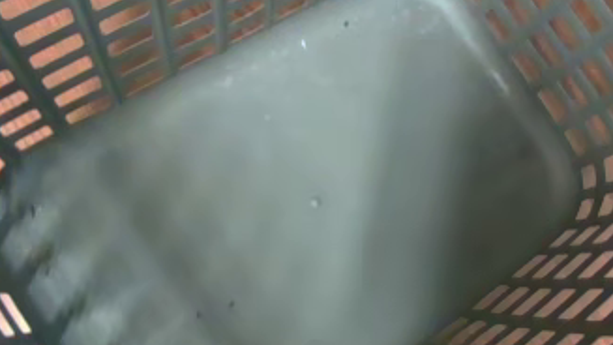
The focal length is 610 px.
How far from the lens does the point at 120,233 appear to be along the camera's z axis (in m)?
0.347

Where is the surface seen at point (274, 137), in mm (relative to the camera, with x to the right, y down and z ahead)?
(-18, -20, 371)

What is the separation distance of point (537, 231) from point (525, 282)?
50 millimetres

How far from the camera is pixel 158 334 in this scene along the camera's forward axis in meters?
0.337

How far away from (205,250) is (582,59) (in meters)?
0.244

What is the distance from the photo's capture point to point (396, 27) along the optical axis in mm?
399

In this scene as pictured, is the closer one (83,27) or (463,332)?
(83,27)

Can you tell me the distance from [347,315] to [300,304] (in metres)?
0.028

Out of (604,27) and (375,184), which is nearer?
(604,27)

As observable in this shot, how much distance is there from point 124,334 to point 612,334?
0.245 metres

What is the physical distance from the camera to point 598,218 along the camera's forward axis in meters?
0.358

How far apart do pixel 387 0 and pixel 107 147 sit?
0.196 m

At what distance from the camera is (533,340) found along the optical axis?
27.0 centimetres

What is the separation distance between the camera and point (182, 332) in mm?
339

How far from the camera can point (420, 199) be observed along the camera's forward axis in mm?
375

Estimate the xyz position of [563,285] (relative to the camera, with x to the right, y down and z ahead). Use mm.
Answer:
(135, 59, 306)

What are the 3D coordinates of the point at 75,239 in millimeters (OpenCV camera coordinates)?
(-125, 37, 343)

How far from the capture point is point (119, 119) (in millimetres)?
357

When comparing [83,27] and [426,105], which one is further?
[426,105]

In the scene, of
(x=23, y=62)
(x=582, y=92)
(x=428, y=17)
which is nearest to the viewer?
(x=23, y=62)

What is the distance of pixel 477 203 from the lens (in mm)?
380

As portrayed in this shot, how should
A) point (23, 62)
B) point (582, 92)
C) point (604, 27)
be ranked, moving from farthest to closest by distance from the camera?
point (582, 92)
point (604, 27)
point (23, 62)

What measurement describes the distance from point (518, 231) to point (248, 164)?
0.175m
